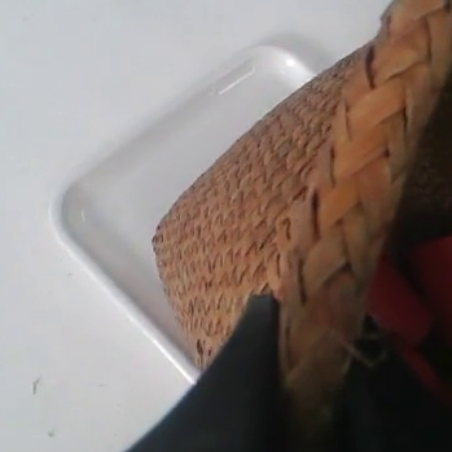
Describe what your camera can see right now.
A brown woven basket with a thick braided rim sits tilted over a shallow white tray with rounded corners. Something red is partly visible inside the basket, and dark gripper parts reach in from the bottom. Everything is on a white surface with a few small dark marks.
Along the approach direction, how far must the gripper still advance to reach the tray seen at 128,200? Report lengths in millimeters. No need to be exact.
234 mm
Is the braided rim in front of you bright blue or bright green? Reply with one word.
Neither
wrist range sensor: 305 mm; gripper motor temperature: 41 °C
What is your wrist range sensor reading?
305 mm
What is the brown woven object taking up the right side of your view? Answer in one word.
Basket
